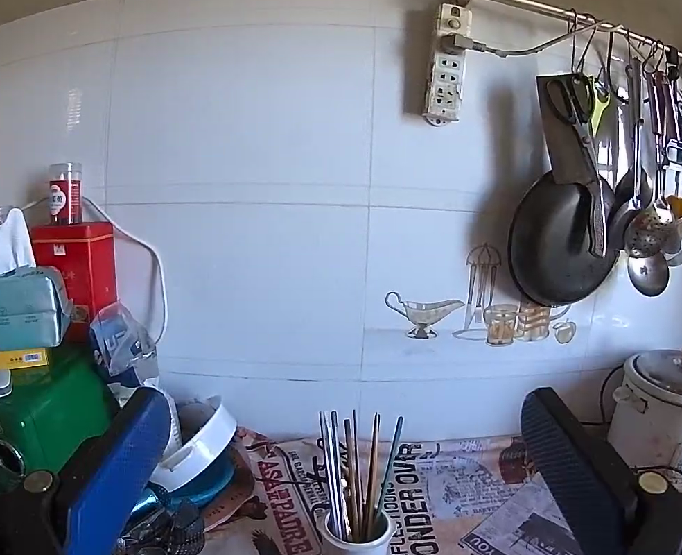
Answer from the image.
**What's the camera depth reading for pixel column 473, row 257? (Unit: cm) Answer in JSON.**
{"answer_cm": 67.6}

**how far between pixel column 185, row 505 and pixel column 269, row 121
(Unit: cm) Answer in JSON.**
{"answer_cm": 58.7}

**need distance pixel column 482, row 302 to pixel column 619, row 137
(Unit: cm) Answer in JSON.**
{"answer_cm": 41.1}

